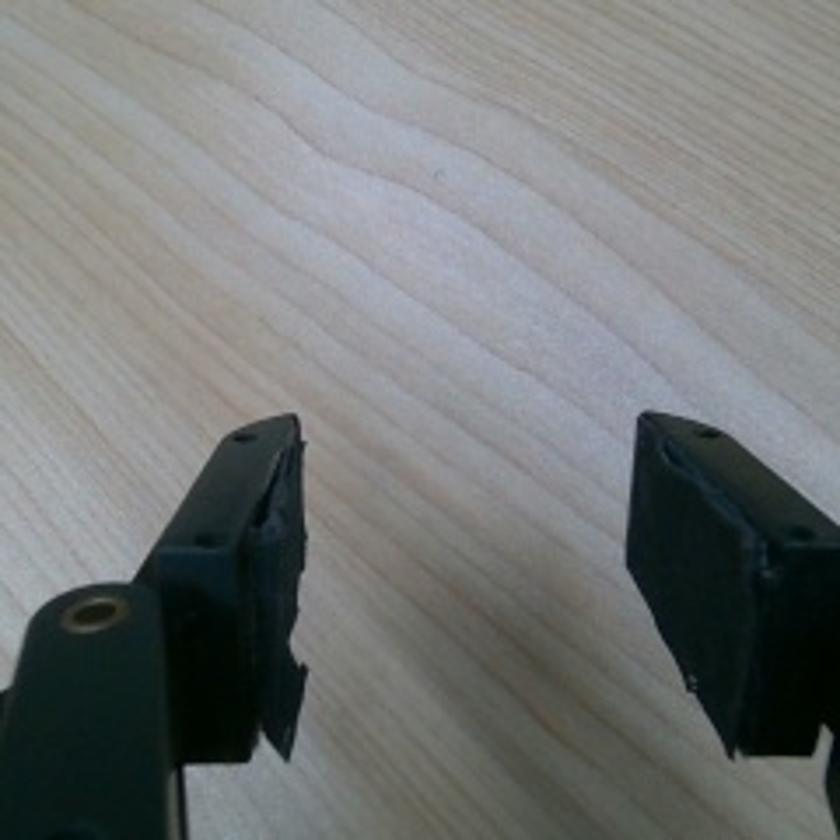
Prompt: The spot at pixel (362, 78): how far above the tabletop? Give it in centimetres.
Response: 0.0 centimeters

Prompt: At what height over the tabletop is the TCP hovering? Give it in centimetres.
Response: 2.1 centimeters

